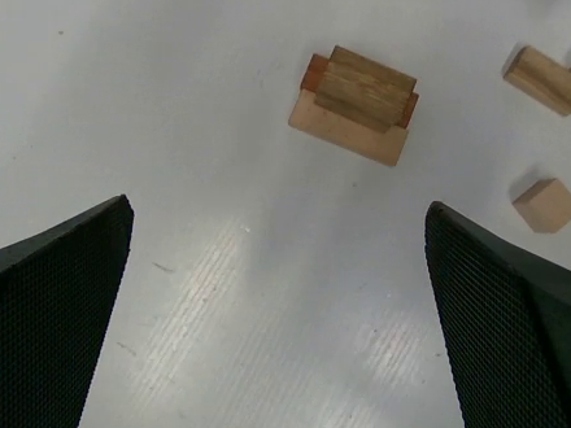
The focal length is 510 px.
Measuring the tan block near (546,206)'s sideways offset from the gripper along the camera's left-to-right axis, is it negative or positive?
Positive
From the wrist camera's view, on which side of the gripper, right or left, could another object sit without sharing the tan block near (546,206)'s side?
Left
